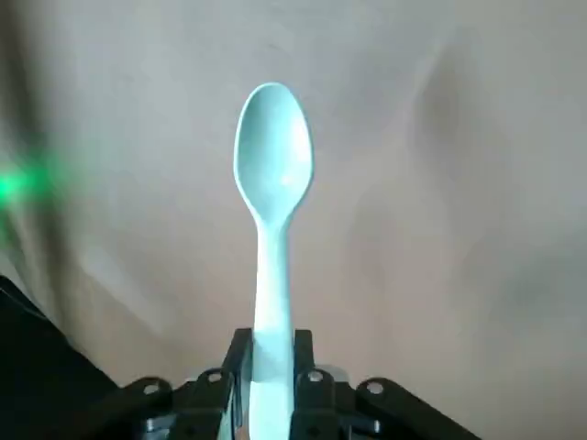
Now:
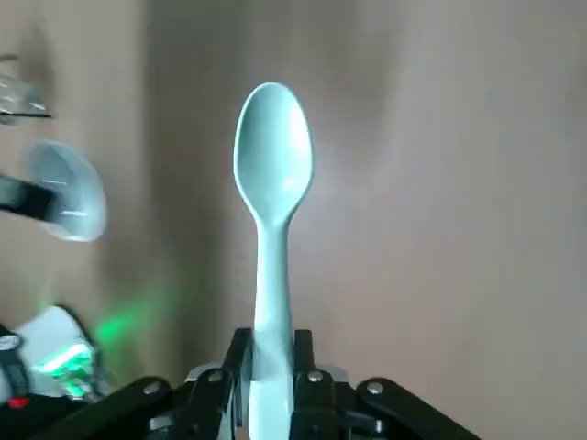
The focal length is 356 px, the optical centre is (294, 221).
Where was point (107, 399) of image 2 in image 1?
on the gripper
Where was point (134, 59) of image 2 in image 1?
out of view
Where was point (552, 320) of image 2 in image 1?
[398, 233]
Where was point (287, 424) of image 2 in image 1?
moved
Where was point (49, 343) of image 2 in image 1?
out of view
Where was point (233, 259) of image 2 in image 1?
[60, 106]
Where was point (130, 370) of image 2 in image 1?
[5, 237]
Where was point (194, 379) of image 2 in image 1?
on the gripper
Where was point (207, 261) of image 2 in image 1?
[37, 107]
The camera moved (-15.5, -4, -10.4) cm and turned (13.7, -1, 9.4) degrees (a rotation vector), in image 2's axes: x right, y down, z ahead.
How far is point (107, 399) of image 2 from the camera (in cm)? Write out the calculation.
In image 1: it moves with the camera, so can't triangulate
Depth by eye ≈ 9.8 cm
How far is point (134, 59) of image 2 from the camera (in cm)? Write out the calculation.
In image 1: out of view, so can't triangulate
Depth by eye ≈ 44.6 cm
